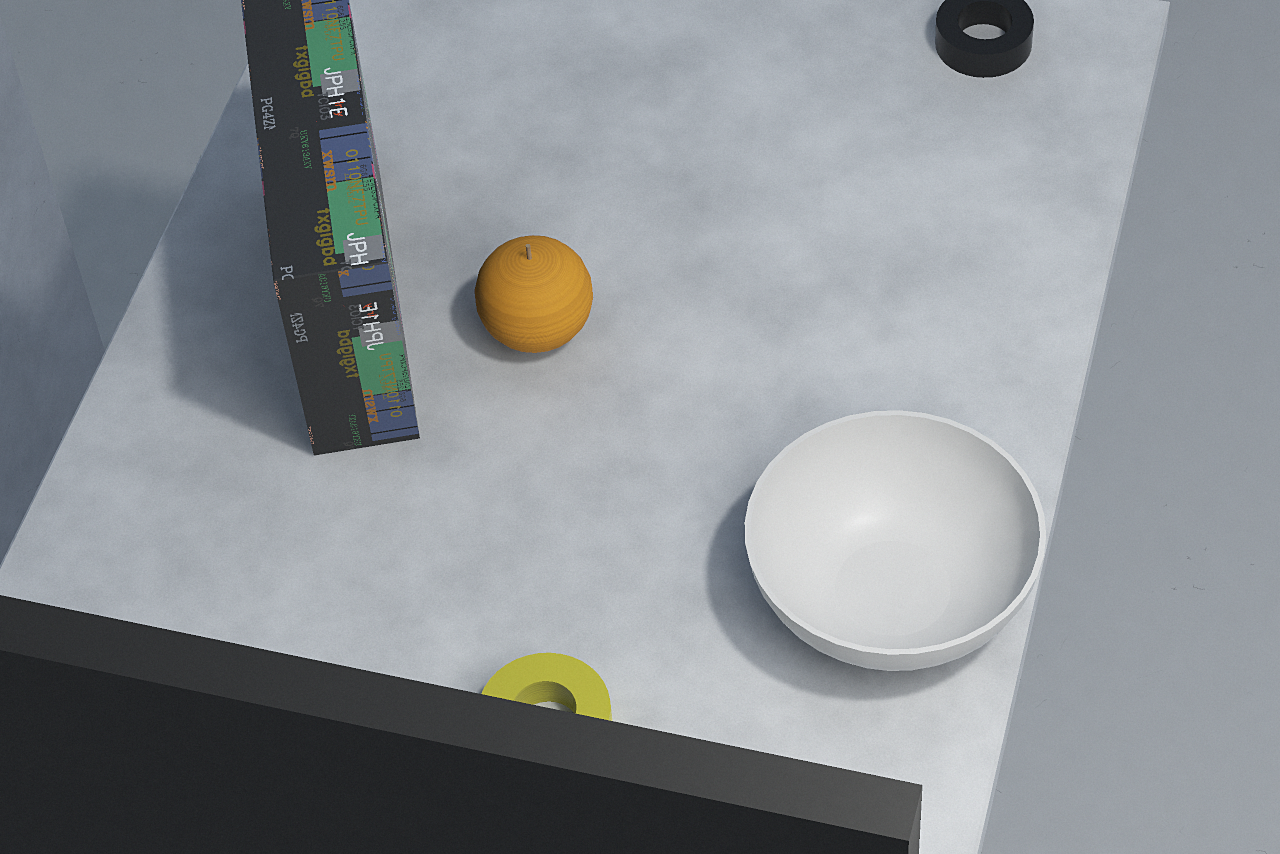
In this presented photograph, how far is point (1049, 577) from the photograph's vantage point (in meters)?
2.301

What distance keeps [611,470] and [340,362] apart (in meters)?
0.156

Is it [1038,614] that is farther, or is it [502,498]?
[1038,614]

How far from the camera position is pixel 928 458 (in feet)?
4.841

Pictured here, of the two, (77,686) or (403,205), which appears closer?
(77,686)

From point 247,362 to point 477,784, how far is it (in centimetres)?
70.7

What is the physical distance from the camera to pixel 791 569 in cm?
145.8

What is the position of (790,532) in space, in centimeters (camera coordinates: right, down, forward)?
(7.7, 5.4, 146.5)

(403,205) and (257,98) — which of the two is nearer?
(257,98)

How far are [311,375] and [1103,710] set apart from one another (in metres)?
0.941

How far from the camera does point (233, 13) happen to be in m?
2.748

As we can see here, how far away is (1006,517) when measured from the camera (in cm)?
145.3

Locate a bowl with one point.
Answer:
[895,539]

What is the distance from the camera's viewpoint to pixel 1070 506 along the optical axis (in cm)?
234.3

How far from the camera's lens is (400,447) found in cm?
153.7

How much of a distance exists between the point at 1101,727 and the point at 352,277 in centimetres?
97.8

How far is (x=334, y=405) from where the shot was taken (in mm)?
1506

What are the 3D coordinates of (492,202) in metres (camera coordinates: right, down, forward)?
(-0.085, -0.129, 1.643)
